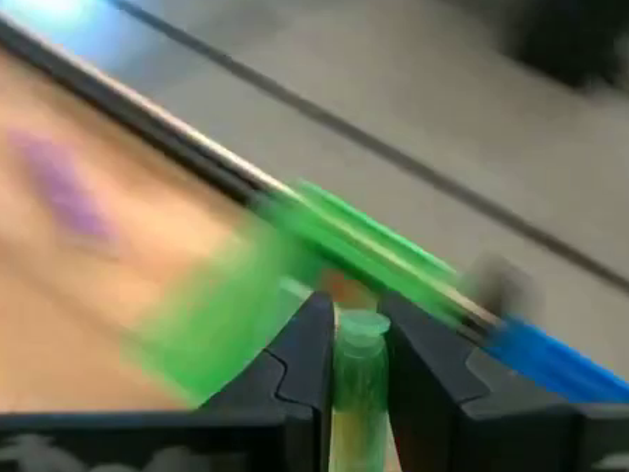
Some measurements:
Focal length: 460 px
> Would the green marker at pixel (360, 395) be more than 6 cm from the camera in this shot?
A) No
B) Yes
B) Yes
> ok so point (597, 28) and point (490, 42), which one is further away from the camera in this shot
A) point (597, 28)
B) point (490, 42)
B) point (490, 42)
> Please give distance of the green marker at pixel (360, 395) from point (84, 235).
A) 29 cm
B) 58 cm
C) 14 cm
A) 29 cm
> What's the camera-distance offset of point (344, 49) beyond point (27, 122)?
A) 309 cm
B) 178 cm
B) 178 cm
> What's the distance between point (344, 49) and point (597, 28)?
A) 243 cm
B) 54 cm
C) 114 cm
C) 114 cm
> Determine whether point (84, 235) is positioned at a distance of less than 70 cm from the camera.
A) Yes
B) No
A) Yes
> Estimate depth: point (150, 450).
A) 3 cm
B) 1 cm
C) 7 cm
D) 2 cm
A) 3 cm
